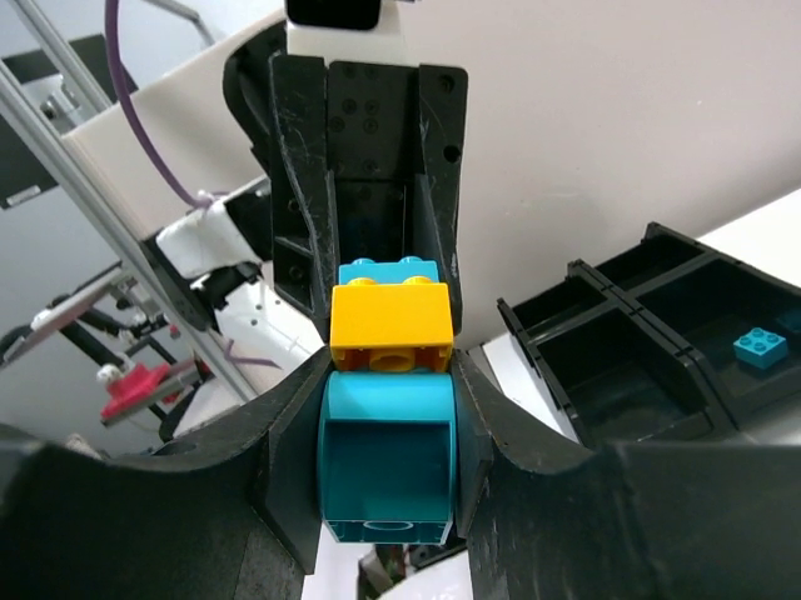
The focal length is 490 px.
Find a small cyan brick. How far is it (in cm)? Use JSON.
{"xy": [760, 346], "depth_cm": 47.4}
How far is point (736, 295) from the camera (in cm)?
53.6
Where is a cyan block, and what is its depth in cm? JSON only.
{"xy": [388, 458], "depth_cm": 11.3}
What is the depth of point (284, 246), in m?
0.21
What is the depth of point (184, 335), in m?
0.73
